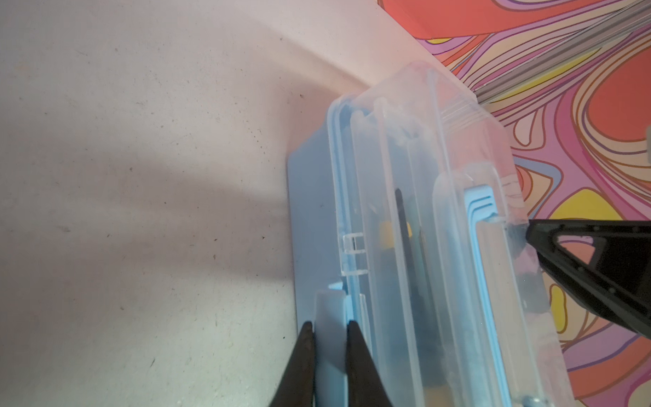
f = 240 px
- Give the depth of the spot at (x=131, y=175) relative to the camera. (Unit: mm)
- About 138mm.
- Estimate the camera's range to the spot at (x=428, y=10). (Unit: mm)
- About 441mm.
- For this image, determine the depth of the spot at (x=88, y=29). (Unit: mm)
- About 140mm.
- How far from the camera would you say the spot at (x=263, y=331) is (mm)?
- About 168mm.
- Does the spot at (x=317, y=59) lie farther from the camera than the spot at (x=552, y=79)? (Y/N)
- N.
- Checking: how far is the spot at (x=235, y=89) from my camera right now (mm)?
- About 190mm.
